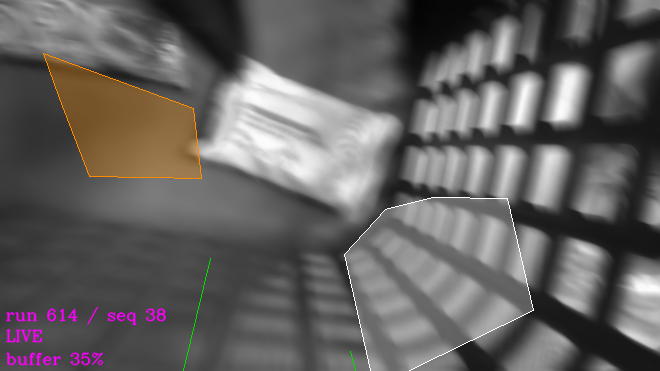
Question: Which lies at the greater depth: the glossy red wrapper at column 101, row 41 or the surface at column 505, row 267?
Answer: the glossy red wrapper at column 101, row 41

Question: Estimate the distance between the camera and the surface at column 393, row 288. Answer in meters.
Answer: 0.197 metres

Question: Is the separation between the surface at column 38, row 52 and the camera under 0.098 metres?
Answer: no

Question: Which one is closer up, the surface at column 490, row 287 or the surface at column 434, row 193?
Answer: the surface at column 490, row 287

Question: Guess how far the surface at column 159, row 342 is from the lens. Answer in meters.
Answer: 0.121 metres

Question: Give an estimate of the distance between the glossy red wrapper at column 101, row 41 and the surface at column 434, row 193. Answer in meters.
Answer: 0.240 metres

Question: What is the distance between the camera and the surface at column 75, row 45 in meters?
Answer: 0.216 metres

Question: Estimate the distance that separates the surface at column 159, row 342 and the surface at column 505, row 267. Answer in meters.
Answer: 0.145 metres

